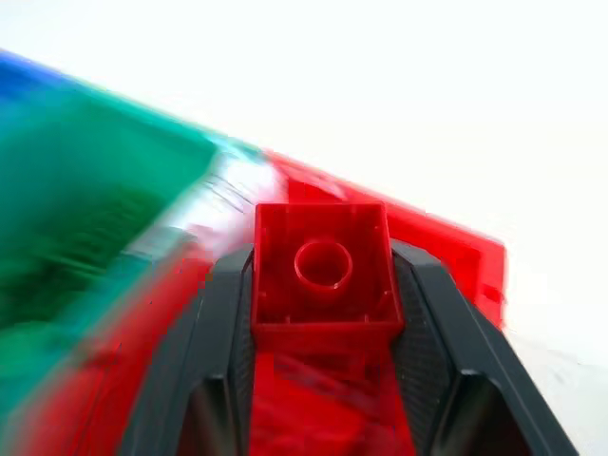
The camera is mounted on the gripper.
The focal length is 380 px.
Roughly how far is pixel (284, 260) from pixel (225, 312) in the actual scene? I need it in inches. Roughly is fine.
approx. 1 in
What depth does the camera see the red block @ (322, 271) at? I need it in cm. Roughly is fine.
approx. 9 cm
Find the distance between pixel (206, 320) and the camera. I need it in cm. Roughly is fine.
approx. 6 cm
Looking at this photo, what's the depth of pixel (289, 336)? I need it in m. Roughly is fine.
approx. 0.08 m
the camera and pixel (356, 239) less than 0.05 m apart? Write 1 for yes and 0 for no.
0
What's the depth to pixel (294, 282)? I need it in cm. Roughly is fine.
approx. 9 cm
